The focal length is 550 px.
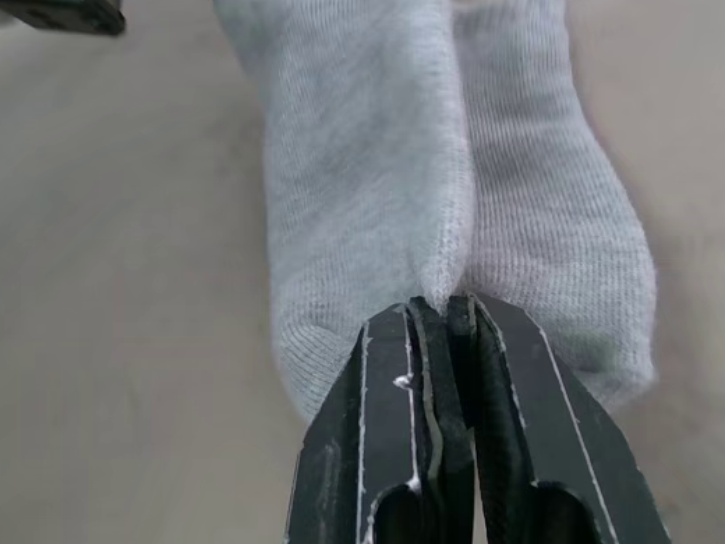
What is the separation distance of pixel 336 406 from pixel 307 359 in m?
0.062

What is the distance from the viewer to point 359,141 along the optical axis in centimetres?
15.0

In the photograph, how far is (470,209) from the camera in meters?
0.107

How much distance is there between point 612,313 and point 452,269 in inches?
1.58

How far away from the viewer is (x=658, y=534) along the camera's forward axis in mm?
53

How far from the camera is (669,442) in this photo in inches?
4.17

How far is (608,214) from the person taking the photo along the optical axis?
123mm

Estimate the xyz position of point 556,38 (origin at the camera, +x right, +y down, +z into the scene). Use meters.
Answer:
(0.063, -0.075, 0.169)

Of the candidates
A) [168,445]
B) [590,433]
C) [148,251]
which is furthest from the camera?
[148,251]

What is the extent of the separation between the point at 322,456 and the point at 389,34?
12.3 centimetres

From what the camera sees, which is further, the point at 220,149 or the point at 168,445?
the point at 220,149

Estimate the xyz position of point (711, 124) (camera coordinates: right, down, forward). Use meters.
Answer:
(0.095, -0.040, 0.140)

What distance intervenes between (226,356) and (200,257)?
4.8cm

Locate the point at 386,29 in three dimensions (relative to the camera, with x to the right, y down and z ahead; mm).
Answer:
(7, -68, 150)

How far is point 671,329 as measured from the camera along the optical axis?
0.374 ft

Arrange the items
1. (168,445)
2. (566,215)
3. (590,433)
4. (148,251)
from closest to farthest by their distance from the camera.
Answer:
(590,433) → (566,215) → (168,445) → (148,251)

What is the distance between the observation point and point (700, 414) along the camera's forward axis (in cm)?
10.7

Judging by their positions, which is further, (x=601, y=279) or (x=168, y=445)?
(x=168, y=445)

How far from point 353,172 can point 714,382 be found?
0.098m

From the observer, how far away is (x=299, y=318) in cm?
13.5

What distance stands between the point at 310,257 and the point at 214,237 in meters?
0.064

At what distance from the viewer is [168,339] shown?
17.7cm

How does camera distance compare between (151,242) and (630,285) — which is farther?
(151,242)
